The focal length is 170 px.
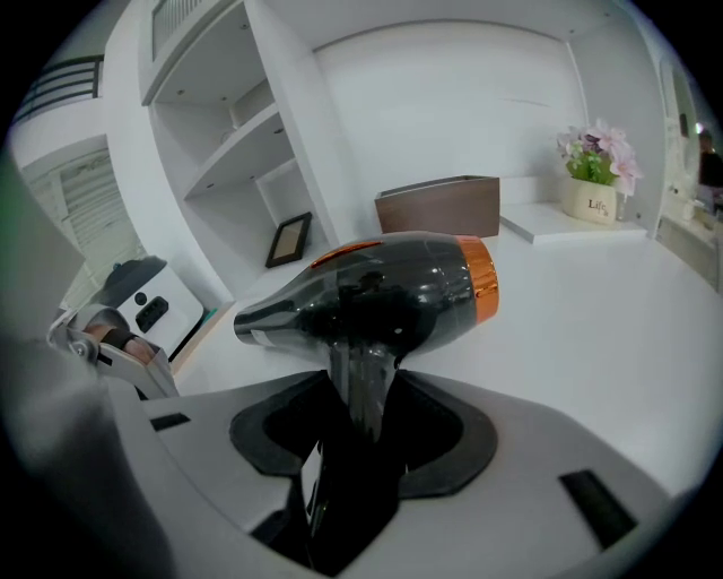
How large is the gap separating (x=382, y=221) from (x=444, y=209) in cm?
9.9

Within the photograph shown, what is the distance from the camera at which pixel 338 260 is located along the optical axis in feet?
0.36

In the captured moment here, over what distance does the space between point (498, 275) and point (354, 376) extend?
0.643 feet

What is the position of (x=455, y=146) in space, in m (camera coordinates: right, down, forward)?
(0.213, -0.325, 0.296)

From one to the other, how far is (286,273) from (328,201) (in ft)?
0.69

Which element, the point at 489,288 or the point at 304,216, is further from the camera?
the point at 304,216

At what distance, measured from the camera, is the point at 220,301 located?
771mm

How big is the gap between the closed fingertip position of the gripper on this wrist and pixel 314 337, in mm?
33

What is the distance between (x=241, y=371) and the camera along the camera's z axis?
0.17 m

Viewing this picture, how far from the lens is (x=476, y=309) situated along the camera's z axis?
94 mm

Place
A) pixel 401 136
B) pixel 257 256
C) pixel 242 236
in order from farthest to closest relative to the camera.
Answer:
1. pixel 257 256
2. pixel 242 236
3. pixel 401 136

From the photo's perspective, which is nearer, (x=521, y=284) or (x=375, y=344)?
(x=375, y=344)

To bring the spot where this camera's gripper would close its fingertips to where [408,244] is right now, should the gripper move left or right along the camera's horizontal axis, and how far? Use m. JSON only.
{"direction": "right", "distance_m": 0.036}

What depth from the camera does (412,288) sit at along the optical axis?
0.09 metres

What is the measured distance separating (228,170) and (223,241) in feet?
0.50

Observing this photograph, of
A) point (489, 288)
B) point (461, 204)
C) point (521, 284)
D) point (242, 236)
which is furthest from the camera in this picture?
point (242, 236)

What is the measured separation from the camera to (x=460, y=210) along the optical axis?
232 mm

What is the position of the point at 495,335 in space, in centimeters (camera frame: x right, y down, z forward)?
(11.0, 3.9, 11.9)

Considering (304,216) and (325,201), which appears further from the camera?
(304,216)

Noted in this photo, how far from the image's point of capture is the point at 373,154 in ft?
1.13

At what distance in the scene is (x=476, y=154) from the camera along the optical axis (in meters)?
0.29

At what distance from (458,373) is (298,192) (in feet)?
1.67

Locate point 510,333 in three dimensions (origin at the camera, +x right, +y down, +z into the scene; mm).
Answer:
(123, 38, 115)

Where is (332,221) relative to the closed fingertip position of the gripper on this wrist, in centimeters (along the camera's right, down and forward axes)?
(-3.3, -14.2, 10.9)

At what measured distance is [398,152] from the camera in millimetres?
332

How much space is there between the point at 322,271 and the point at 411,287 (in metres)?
0.06
